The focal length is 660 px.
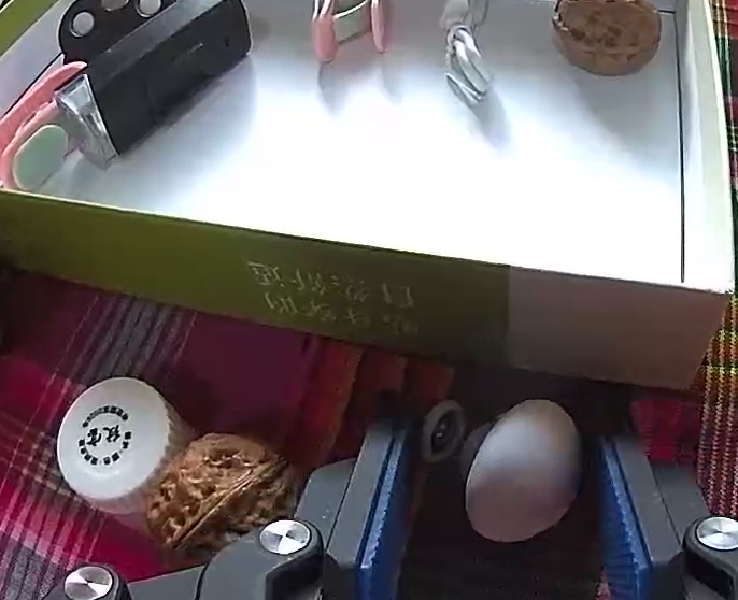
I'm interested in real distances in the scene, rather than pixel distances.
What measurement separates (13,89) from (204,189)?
114mm

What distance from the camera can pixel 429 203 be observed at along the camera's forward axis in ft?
0.532

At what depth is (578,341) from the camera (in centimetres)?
11.6

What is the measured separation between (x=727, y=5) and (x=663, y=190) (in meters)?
0.107

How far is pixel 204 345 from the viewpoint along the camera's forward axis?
0.496 feet

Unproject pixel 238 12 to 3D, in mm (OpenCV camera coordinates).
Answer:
(-45, -90, 196)

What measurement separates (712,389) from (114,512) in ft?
0.395

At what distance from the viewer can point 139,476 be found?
0.115 metres

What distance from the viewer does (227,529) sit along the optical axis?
105 millimetres

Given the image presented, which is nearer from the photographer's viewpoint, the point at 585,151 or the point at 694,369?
the point at 694,369

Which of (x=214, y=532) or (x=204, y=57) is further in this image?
(x=204, y=57)

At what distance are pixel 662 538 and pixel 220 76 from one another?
0.622 feet

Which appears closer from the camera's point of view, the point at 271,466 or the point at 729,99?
the point at 271,466

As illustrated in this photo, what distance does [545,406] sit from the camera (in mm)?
107

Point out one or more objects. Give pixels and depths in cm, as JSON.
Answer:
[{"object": "bottle", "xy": [110, 438], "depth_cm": 12.1}, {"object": "egg", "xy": [521, 470], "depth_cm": 9.9}, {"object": "green-sided box", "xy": [326, 275], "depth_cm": 12.3}]

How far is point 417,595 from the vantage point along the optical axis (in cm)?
11.2

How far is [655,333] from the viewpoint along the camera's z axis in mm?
108

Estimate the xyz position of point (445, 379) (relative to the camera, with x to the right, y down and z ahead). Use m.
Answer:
(0.016, 0.016, 0.135)
